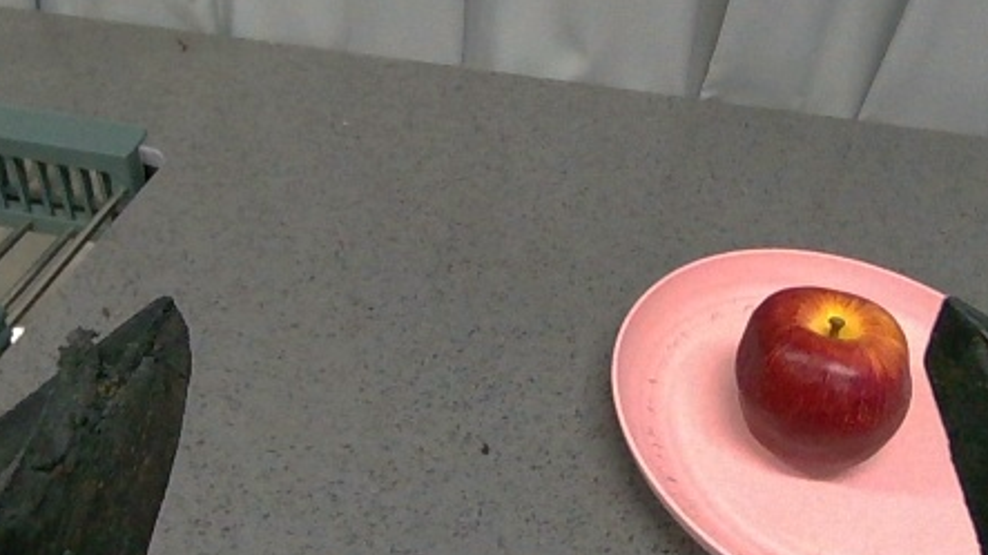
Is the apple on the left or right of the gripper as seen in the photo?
Right.
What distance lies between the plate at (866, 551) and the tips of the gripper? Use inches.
14.4 inches.
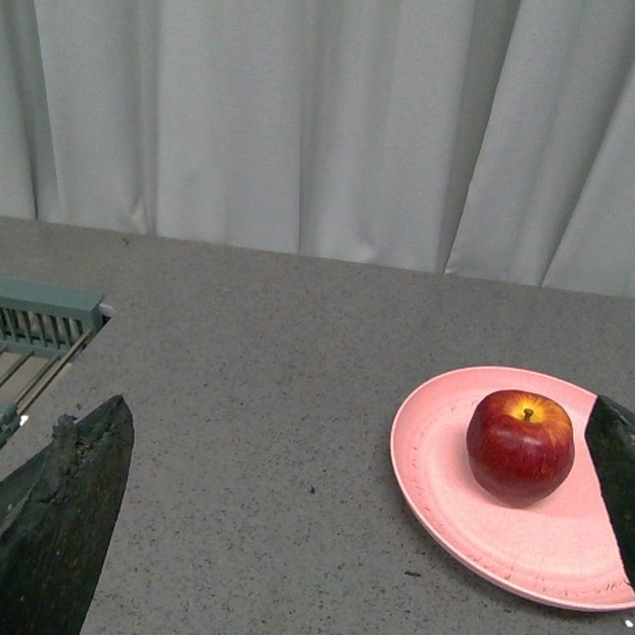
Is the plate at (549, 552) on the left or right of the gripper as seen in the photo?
Right.
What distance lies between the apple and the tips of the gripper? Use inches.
12.9 inches.
